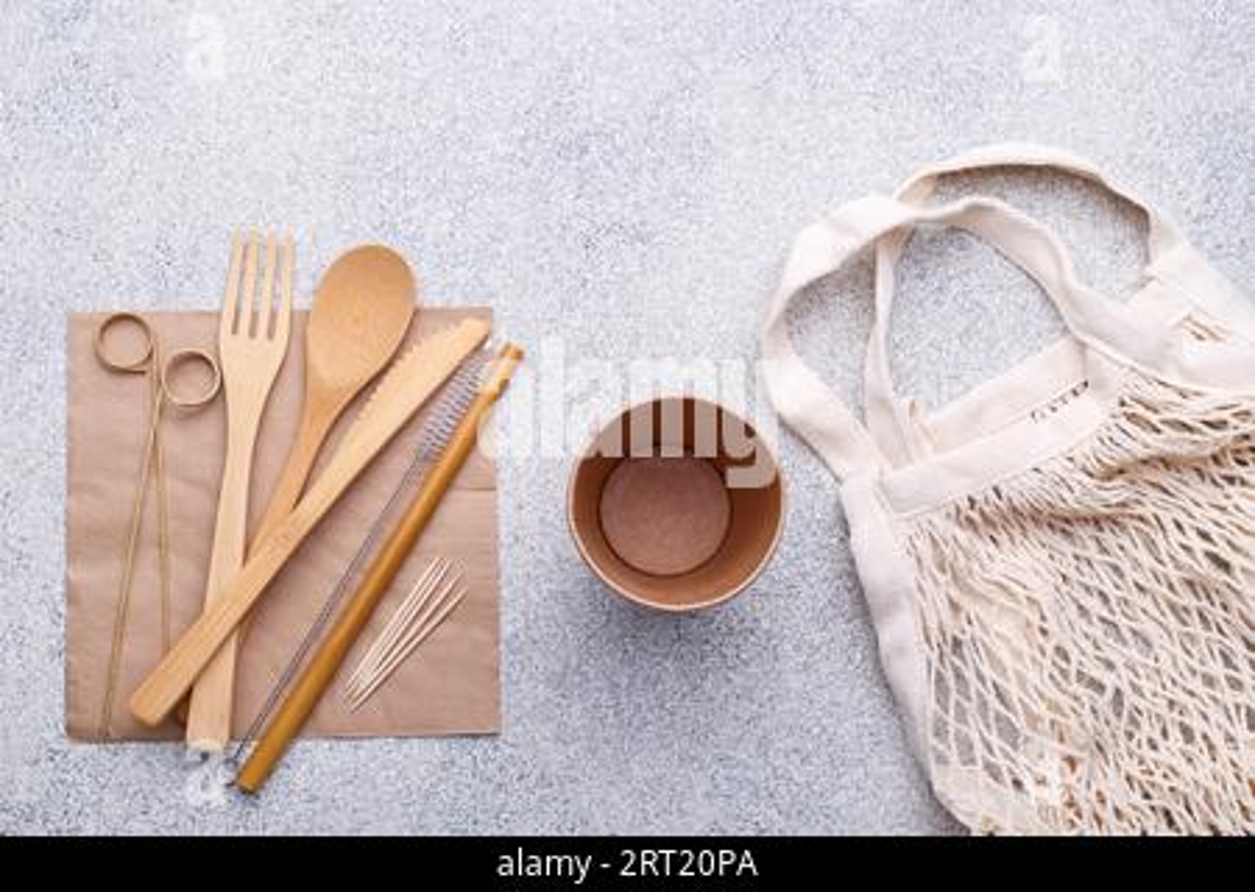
> What's the distance from my viewpoint to the bamboo spoon @ (333, 386)?
Maybe 79.9 centimetres.
> Measure the straight-line distance from the bamboo spoon @ (333, 386) to point (762, 29).
approx 22.1 centimetres
> Work out how far the bamboo fork @ (244, 419) is from the camera's viewpoint.
It's about 79.9 centimetres away.
> Please compute the straight-line distance between the brown paper napkin @ (297, 589) and the bamboo fork @ (244, 419).
They're about 6.8 centimetres apart.
> I'm wondering how far point (651, 645) is from point (104, 558).
Approximately 21.3 centimetres.
